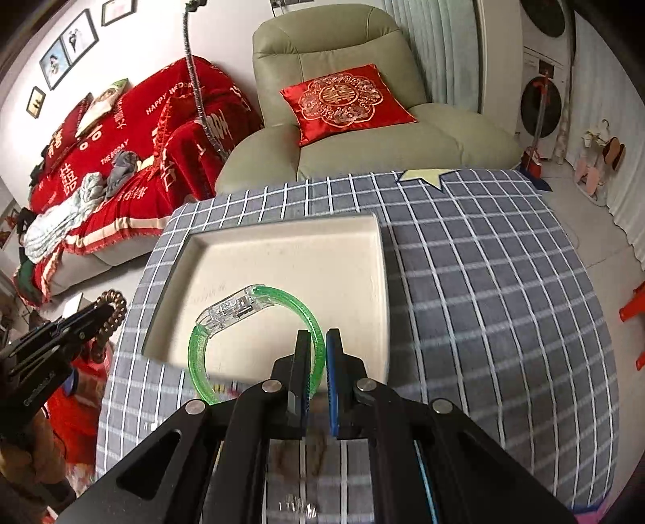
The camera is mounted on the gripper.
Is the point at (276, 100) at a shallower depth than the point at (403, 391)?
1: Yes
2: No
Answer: 2: No
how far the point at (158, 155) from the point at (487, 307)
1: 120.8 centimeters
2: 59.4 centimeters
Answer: 1: 120.8 centimeters
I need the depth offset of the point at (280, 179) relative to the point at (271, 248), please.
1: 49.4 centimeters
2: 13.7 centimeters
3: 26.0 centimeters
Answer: 3: 26.0 centimeters
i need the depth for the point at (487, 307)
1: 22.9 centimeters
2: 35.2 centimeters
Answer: 1: 22.9 centimeters
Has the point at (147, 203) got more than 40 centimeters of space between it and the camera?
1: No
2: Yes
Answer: 2: Yes
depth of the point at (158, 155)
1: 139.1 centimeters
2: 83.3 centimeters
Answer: 2: 83.3 centimeters
